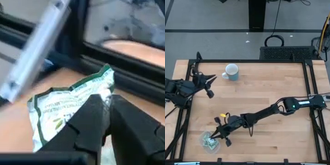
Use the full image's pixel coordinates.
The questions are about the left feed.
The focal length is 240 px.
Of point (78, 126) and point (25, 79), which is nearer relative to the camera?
point (78, 126)

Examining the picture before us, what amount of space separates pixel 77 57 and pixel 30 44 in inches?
3.17

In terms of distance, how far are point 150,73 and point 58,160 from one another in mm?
314

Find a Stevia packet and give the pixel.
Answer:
[64,105]

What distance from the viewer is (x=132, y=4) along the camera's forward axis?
108.68 inches

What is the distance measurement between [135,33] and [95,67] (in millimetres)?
2607

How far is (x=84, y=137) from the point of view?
0.067m

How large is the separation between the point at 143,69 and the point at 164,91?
5.1cm

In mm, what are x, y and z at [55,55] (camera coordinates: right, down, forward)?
(-39, -39, 345)

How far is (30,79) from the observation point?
28.7 cm

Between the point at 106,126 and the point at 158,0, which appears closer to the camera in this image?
the point at 106,126

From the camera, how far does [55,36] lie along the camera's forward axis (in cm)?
30.2

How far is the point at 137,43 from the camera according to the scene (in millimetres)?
456

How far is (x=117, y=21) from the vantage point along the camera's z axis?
10.073 ft

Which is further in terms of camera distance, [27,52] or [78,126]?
[27,52]

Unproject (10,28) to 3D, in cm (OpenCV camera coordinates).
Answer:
(-13.2, -9.9, 43.1)

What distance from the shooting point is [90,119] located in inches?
3.13

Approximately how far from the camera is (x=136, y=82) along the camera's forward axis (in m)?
0.309
